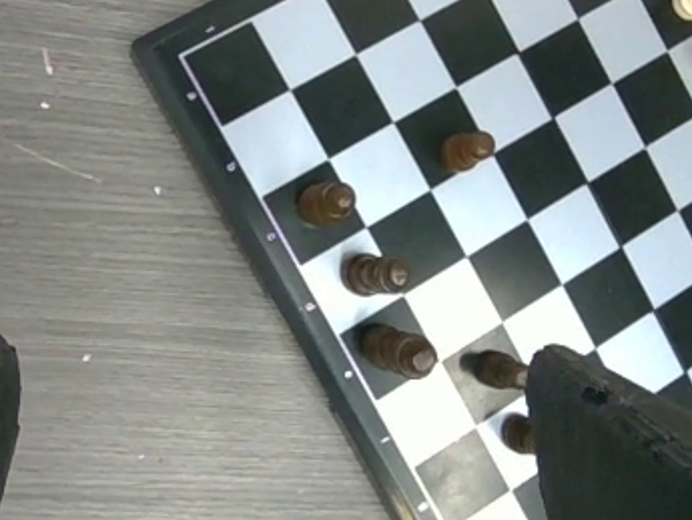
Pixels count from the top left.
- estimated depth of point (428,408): 0.36 metres.
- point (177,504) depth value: 0.35 metres.
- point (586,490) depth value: 0.12 metres.
